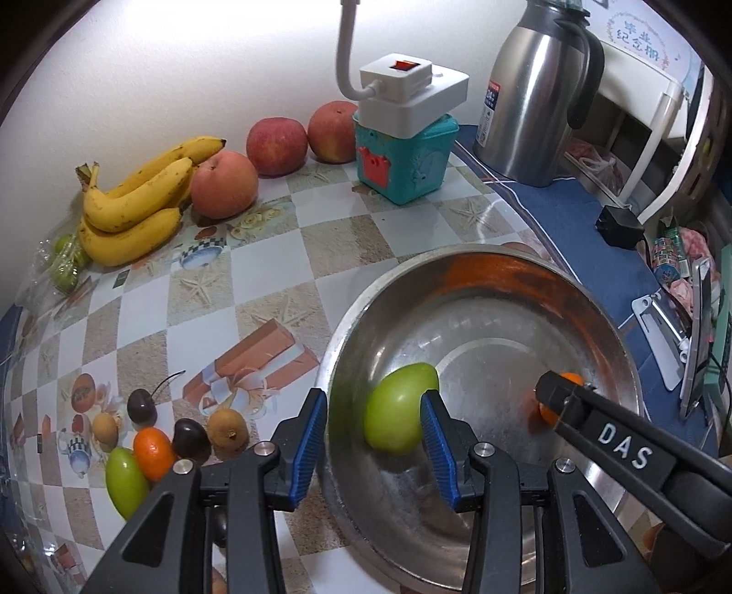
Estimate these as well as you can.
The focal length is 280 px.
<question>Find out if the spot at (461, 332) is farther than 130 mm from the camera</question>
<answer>Yep</answer>
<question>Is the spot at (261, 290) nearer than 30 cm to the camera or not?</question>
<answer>Yep</answer>
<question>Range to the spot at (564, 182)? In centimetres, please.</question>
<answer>31.6 cm</answer>
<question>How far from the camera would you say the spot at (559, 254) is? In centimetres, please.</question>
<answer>24.0 cm</answer>
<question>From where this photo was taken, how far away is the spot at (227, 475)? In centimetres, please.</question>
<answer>6.6 cm</answer>
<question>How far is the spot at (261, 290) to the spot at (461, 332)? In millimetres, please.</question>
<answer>156 mm</answer>
